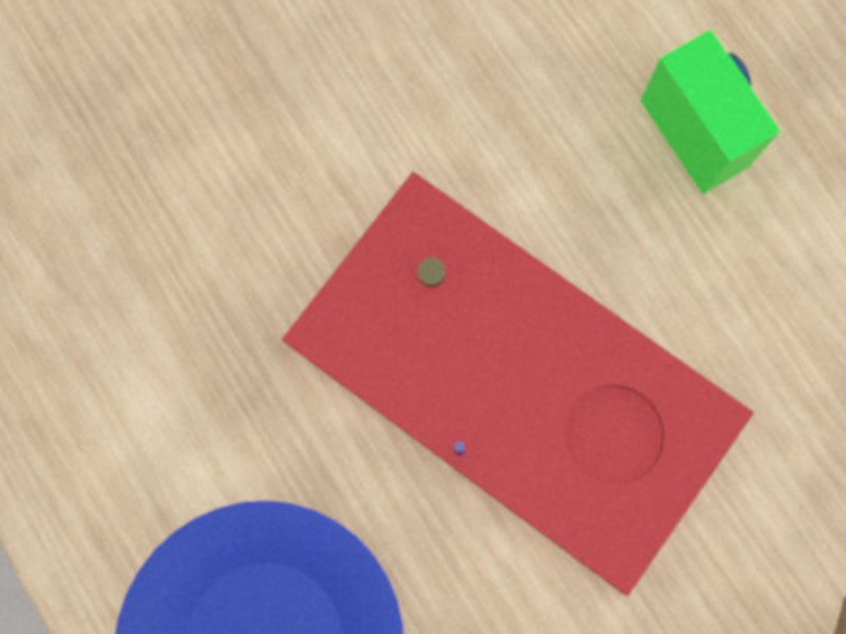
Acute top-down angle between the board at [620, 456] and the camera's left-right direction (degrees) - 37°
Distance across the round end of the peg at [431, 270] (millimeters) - 14 millimetres
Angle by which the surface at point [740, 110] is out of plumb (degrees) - 90°
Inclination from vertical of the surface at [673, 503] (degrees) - 90°
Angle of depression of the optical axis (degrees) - 78°
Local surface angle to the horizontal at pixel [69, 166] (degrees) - 0°
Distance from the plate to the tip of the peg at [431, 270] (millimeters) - 7 millimetres
